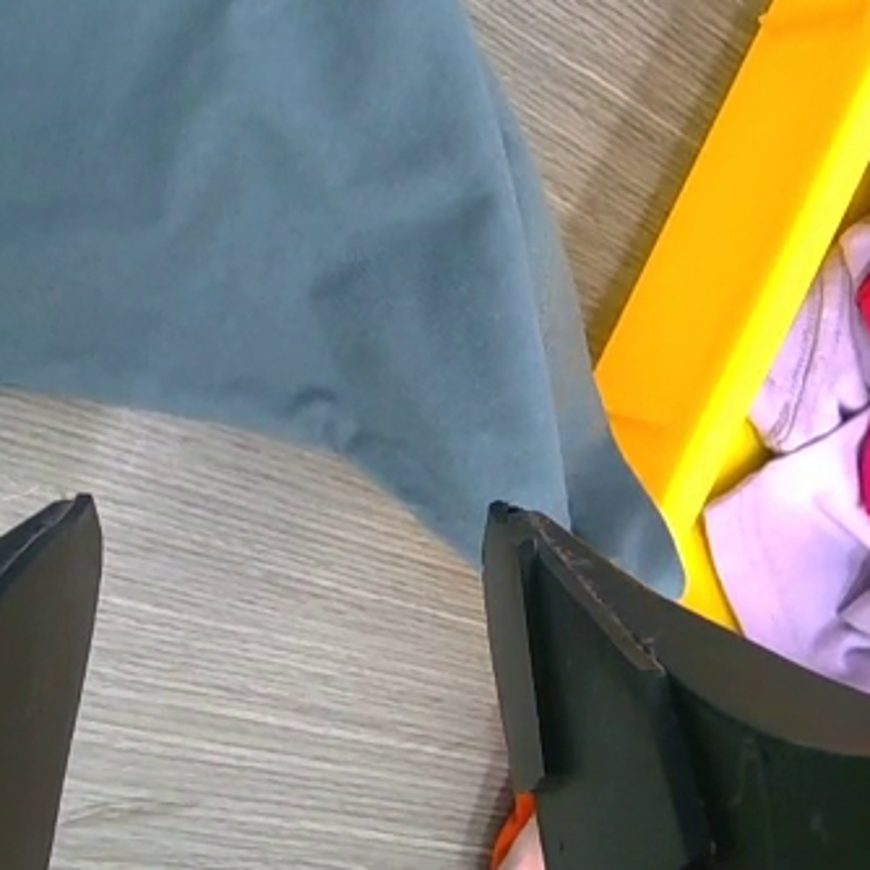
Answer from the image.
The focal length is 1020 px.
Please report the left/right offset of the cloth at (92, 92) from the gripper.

My estimate is 1.8 in to the left.

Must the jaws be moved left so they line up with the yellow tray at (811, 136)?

Nope

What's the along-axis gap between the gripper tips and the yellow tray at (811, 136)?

About 5.2 in, forward only.

